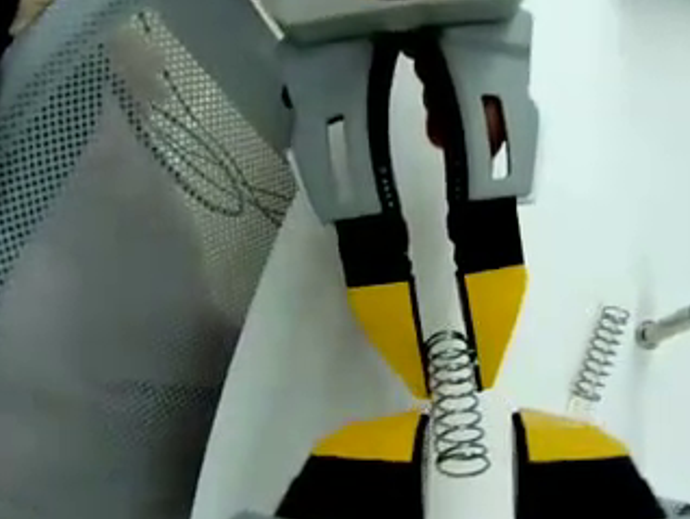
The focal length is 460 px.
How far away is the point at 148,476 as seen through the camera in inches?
9.79

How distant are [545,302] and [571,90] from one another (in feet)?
0.52

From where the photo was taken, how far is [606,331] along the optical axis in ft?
0.72

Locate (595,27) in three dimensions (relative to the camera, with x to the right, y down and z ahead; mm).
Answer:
(195, -188, 293)

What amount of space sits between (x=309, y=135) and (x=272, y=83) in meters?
0.13

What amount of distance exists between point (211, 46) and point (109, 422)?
209 millimetres

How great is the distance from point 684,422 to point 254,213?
0.34 m

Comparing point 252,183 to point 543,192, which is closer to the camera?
point 543,192

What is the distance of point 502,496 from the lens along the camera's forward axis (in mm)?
201

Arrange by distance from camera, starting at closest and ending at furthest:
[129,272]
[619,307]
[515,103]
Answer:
[515,103] < [619,307] < [129,272]

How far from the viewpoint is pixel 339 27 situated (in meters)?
0.12

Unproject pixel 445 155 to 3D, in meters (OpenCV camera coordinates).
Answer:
(0.033, -0.034, 0.146)

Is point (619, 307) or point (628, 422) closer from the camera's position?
point (628, 422)

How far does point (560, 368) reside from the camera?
8.53 inches

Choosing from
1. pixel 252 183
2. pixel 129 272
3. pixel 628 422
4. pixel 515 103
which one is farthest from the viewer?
pixel 252 183

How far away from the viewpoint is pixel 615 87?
0.27 meters

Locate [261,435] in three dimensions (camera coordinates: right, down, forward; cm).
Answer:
(-4.9, 9.3, 23.1)

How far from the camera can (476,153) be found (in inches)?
5.30

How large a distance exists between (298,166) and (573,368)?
174 mm

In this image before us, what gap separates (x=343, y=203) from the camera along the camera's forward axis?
0.14m

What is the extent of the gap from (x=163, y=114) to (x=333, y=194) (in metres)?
0.16

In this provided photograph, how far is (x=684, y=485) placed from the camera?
180 mm

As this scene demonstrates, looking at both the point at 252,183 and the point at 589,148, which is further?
the point at 252,183
